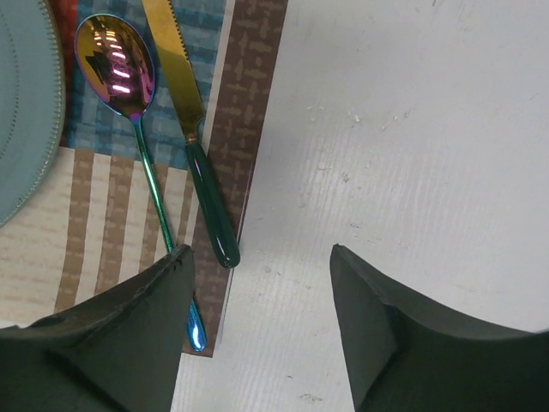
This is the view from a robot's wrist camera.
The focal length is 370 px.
Find: distance between gripper tips and the knife at (196, 146). No need to be exact.
99 mm

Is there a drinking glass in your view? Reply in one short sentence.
No, I can't see a drinking glass.

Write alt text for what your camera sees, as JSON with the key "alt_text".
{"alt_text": "A shiny multicolored spoon and a green-handled knife lie on a patterned placemat beside the edge of a blue-green plate on a white surface, with two dark gripper fingers in the foreground."}

In this picture, how far from the camera is the spoon at (126, 77)? No need to be exact.
197 mm

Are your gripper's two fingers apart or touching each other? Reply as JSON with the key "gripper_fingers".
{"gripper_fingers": "apart"}

